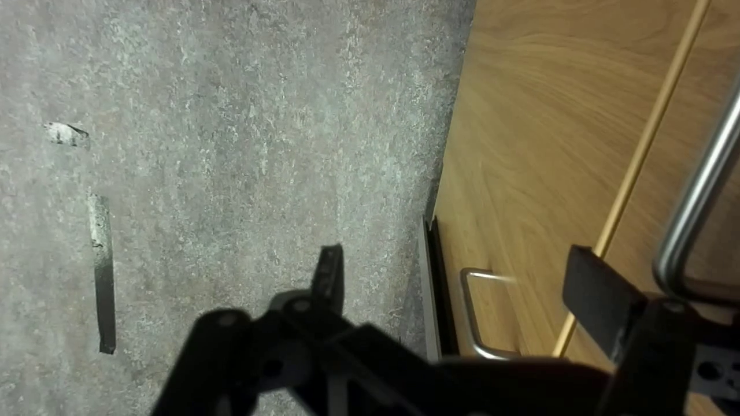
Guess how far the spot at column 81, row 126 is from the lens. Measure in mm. 954 mm.
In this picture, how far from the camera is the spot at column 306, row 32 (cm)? 83.0 cm.
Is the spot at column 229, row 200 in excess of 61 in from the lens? No.
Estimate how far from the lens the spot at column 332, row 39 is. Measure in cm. 83.1 cm.
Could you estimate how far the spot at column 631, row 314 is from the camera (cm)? 12.2 cm.
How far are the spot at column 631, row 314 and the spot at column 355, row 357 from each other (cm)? 8.5 cm.
